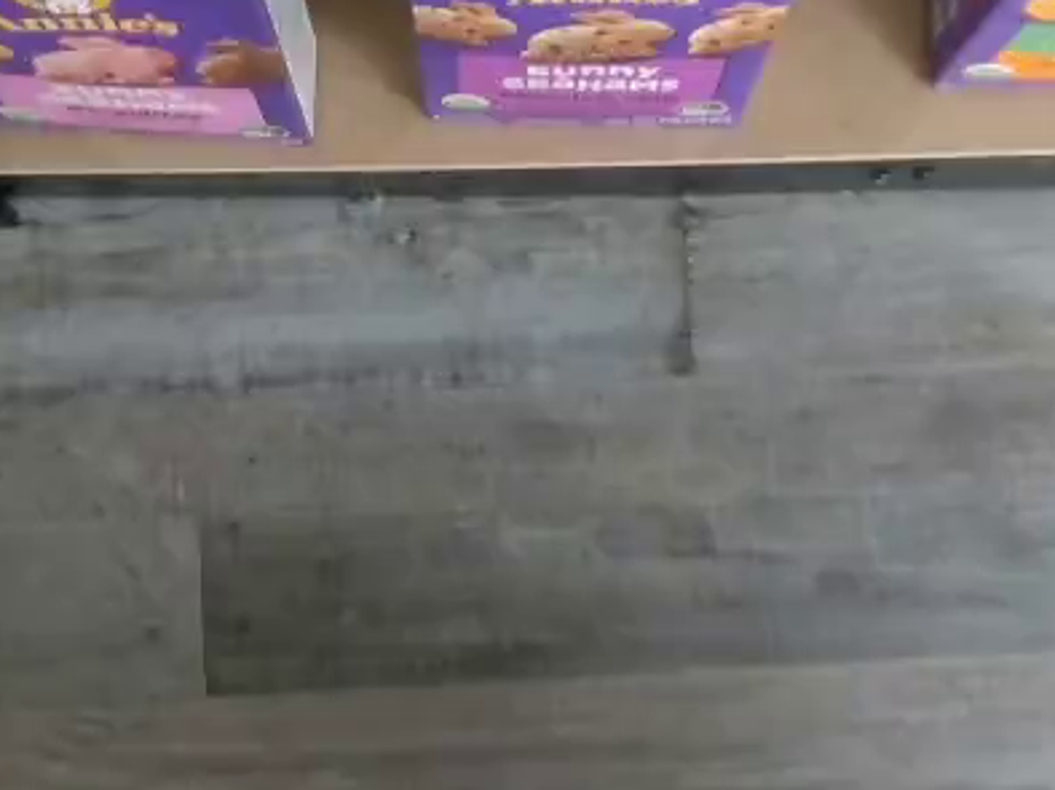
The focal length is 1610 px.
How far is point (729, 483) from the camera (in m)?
0.779
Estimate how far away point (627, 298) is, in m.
0.783
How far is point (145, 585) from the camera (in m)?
0.770
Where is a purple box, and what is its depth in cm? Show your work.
Position in the image: (547, 22)
Endpoints: (416, 24), (780, 24)
Size in pixels = 780 − 416 = 364 px
Actual size ≈ 13.5 cm
Depth = focal length × actual size ÷ size in pixels = 1610 × 13.5 ÷ 364 = 59.7 cm
